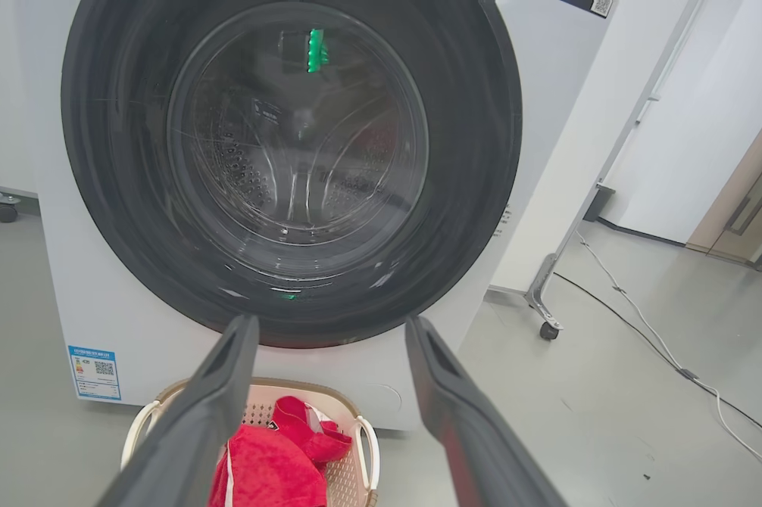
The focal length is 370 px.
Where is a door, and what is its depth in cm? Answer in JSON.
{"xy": [293, 166], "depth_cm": 40.4}
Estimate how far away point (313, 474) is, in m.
0.400
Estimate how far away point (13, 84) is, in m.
0.752
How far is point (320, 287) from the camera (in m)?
0.414
